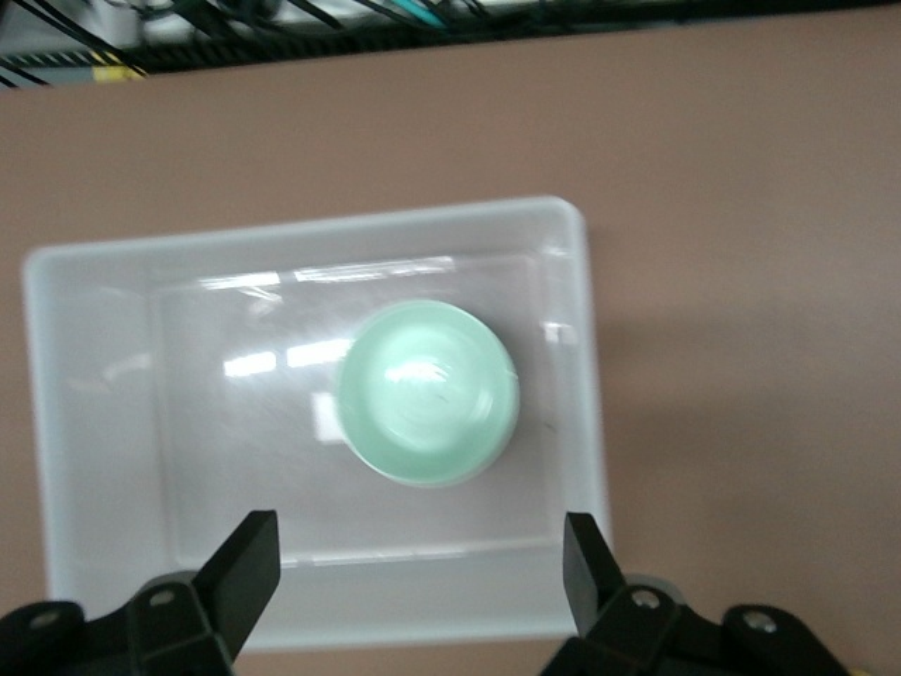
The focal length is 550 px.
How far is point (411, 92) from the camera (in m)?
0.41
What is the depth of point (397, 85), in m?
0.41
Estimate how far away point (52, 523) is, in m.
0.33
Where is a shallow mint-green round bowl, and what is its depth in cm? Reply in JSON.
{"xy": [427, 397], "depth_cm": 39.6}
